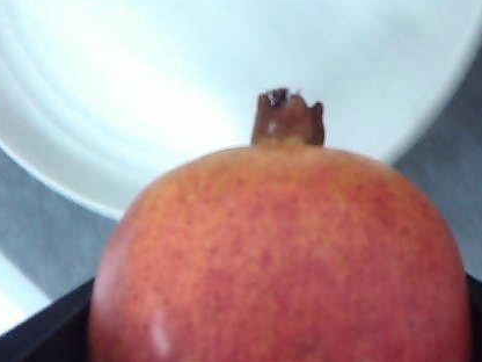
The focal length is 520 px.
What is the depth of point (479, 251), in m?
0.193
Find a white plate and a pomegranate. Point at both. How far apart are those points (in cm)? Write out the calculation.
White plate: at (163, 12), depth ≈ 19.3 cm
Pomegranate: at (280, 290), depth ≈ 7.8 cm
Offset across the image ≈ 8.6 cm
Depth offset = 19.3 − 7.8 = 11.5 cm
Straight-line distance = √(offset across the image² + depth offset²) = √(8.6² + 11.5²) = 14.4 cm
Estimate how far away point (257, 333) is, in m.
0.076
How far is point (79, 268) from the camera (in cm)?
22.1
